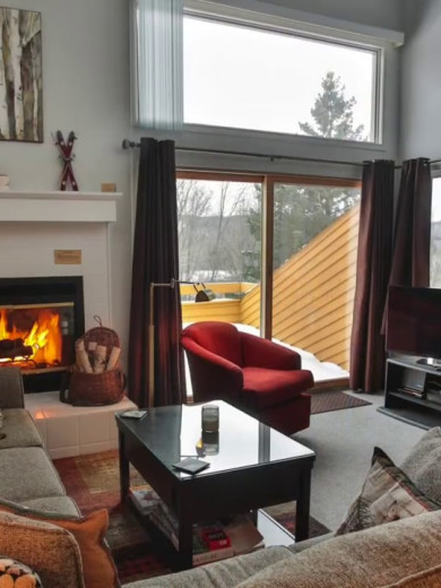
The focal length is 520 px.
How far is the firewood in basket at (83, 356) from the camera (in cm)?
343.0
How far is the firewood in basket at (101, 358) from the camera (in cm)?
344.3
